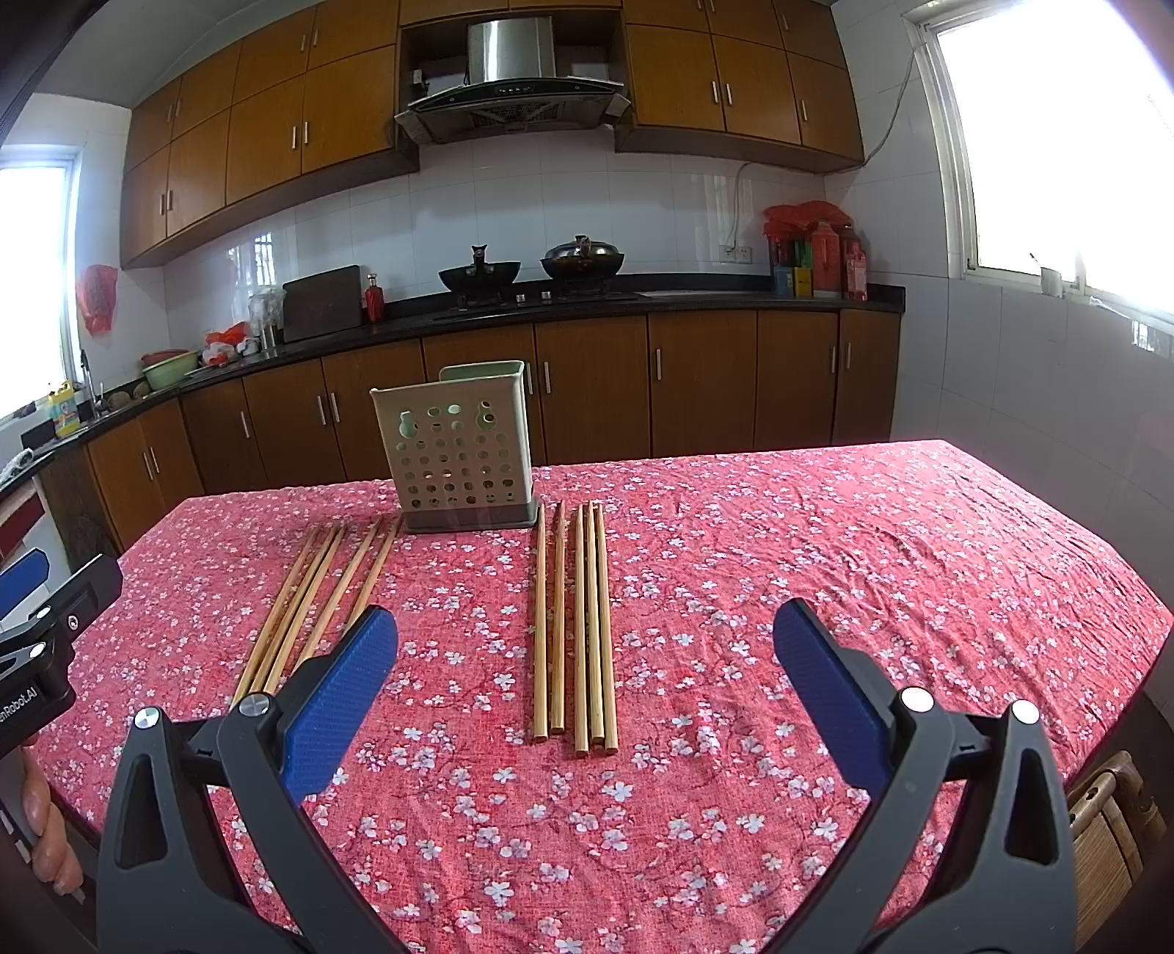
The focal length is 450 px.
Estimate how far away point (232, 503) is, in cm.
49.8
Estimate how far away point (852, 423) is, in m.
1.718
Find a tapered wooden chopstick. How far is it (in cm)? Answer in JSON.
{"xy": [601, 534], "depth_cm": 39.6}
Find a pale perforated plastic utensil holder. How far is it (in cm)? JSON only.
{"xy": [454, 435], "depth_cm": 37.9}
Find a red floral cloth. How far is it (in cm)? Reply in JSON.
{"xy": [478, 836], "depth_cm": 15.6}
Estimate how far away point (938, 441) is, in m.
0.572
